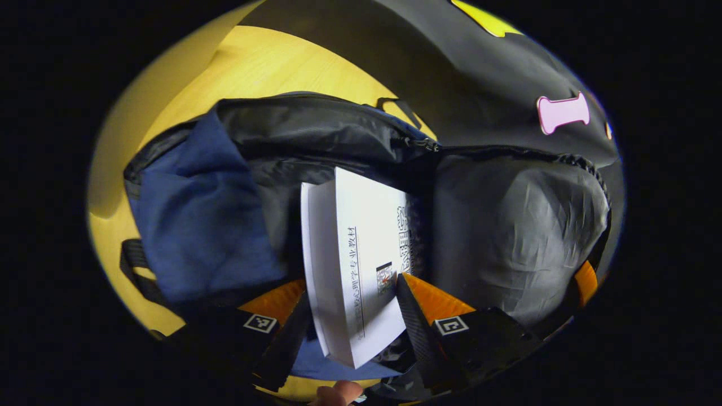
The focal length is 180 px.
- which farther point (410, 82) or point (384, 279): point (410, 82)
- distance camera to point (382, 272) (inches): 4.8
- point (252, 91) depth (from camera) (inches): 4.9
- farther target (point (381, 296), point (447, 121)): point (447, 121)
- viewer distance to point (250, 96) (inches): 4.9
